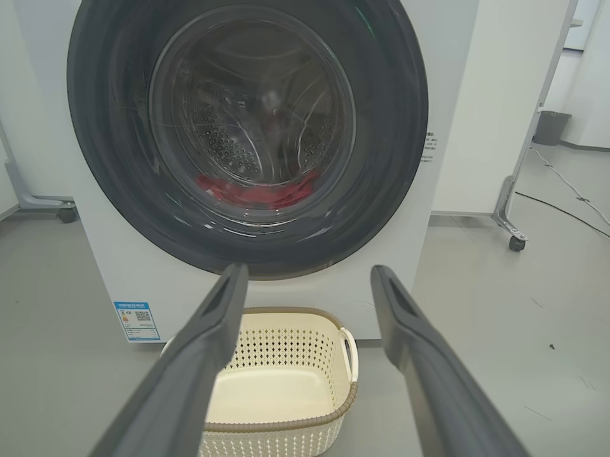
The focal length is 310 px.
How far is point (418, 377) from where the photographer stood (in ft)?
0.23

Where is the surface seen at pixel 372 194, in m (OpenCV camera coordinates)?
(0.094, -0.047, 0.434)

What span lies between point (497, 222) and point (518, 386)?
0.65m

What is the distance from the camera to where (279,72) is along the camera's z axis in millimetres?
413

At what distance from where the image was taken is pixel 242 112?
0.45 meters

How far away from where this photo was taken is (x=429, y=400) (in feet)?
0.21

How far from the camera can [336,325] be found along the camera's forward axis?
1.674 ft

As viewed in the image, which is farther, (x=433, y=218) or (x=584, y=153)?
(x=584, y=153)

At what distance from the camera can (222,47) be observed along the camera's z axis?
1.295 feet

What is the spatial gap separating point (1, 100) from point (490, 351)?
1.36 meters

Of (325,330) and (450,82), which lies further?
(325,330)

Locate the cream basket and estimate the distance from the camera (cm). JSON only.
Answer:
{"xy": [283, 438], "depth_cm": 36.9}

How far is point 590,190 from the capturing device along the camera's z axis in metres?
1.51

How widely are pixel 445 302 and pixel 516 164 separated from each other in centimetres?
56.9

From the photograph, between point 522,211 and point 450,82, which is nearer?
point 450,82

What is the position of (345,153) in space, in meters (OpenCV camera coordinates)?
(0.059, -0.106, 0.444)

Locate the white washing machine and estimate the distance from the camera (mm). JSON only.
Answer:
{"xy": [448, 94], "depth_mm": 398}

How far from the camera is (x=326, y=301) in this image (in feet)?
1.83

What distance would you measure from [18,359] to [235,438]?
50.2cm
